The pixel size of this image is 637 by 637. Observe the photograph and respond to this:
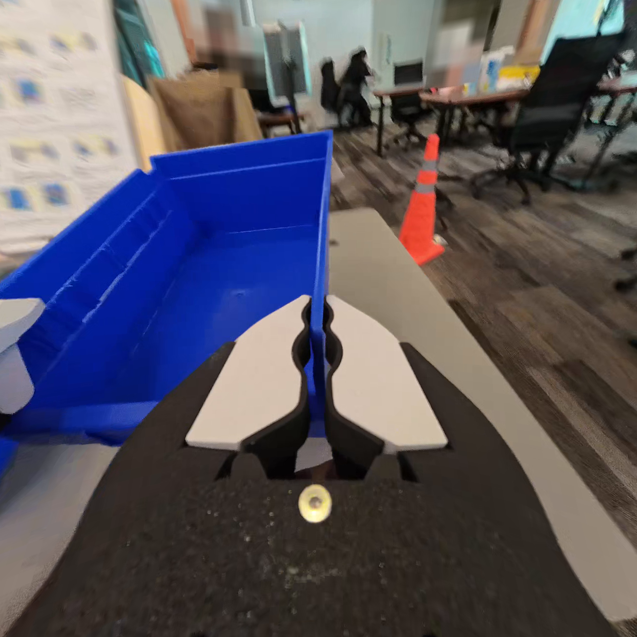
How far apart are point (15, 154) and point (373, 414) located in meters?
0.626

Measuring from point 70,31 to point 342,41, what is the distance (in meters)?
6.590

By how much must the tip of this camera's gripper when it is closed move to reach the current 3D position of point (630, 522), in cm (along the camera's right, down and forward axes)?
(88.4, 58.6, 61.3)

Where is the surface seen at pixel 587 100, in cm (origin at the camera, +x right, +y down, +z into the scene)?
(195.0, -158.2, 193.8)

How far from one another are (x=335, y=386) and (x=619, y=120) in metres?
3.621

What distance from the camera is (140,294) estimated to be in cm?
26.5

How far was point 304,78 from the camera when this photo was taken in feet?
4.675

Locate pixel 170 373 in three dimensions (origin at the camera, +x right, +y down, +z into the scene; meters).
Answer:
(-0.126, 0.047, 0.226)

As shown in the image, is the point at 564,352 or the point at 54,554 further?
the point at 564,352

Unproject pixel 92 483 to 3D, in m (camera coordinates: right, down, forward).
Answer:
(-0.231, 0.168, 0.272)

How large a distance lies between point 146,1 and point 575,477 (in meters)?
6.616

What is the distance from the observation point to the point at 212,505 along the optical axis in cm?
4.9

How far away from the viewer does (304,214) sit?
1.115 feet

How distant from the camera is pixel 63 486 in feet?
0.896

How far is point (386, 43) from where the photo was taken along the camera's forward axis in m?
4.931

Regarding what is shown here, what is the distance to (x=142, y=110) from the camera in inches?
15.70

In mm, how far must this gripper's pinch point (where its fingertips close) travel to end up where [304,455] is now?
202

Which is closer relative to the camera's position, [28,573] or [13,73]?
[28,573]

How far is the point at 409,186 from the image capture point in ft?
9.449

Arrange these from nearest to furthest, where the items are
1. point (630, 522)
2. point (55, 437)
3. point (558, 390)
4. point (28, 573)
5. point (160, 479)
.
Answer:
point (160, 479) → point (55, 437) → point (28, 573) → point (630, 522) → point (558, 390)

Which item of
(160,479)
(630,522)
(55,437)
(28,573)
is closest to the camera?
(160,479)

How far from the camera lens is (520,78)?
2084mm

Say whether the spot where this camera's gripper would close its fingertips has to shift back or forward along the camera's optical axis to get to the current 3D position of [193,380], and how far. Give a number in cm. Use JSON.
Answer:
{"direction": "back", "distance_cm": 6.4}

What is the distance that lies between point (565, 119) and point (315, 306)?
305.5 cm

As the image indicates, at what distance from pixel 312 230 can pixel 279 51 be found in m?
1.583

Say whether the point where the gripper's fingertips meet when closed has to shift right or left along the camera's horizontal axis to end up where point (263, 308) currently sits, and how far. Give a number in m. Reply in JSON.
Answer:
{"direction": "left", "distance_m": 0.053}

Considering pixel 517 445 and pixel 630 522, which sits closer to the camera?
pixel 517 445
